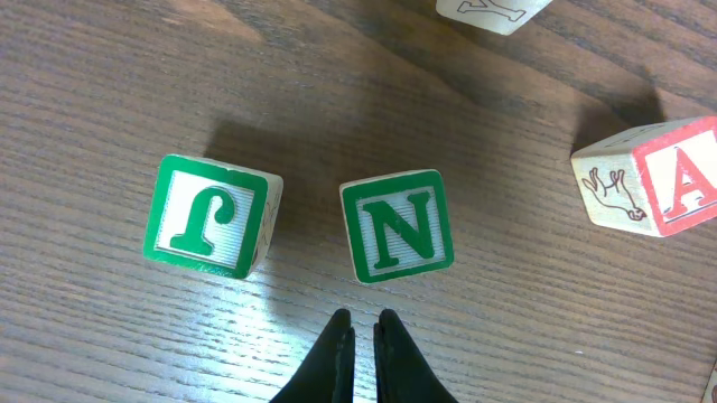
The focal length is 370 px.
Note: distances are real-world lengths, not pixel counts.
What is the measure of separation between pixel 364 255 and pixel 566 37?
11.3 centimetres

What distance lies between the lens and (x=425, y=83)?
132 millimetres

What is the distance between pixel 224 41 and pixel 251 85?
0.057 feet

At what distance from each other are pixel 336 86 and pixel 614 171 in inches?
3.84

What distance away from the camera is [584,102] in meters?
0.14

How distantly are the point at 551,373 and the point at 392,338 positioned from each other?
104mm

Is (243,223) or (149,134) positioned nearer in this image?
(243,223)

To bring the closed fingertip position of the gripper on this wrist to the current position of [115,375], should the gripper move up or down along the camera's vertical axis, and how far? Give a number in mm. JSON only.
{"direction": "down", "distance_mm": 30}

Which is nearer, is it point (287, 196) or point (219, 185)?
point (219, 185)

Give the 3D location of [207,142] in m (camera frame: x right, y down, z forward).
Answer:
(-0.054, -0.021, 0.128)

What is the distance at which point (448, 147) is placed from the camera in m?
0.13

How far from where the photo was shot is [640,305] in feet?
0.47

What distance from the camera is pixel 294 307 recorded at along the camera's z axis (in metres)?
0.13

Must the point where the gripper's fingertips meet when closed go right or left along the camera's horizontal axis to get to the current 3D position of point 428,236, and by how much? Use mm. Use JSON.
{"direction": "right", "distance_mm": 20}

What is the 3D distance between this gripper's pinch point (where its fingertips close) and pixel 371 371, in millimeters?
53

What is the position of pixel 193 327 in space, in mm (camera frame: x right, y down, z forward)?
(-61, 46, 132)

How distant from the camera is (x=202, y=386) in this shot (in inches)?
5.28

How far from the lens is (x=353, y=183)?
10.5cm

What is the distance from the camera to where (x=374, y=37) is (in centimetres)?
13.0

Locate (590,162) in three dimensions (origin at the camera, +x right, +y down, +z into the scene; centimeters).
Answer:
(8.1, -1.4, 12.7)

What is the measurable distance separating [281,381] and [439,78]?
0.13m

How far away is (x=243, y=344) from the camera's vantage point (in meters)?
0.13

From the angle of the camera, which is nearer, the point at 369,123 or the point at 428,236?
the point at 428,236

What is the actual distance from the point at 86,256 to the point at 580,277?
184 mm

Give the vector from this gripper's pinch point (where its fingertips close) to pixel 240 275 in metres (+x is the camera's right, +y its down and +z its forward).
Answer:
(-0.033, -0.013, 0.006)
